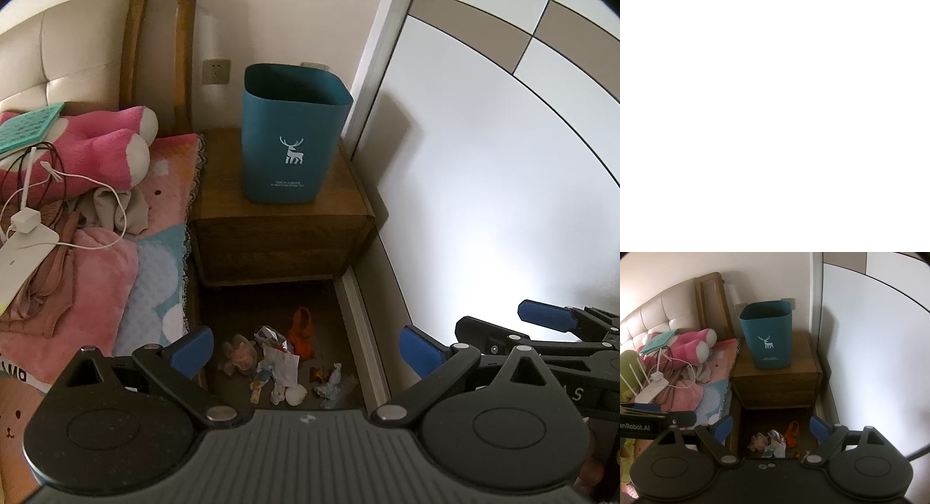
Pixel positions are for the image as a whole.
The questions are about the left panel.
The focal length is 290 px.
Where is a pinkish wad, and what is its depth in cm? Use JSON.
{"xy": [240, 353], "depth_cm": 82.3}
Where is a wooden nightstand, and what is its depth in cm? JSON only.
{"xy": [217, 210], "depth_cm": 64.5}
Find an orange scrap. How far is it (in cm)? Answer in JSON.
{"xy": [301, 334], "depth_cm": 94.3}
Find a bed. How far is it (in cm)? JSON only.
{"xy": [155, 248], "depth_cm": 52.9}
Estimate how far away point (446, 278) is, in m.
0.59
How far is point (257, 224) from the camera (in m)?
0.69
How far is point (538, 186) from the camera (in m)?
0.34
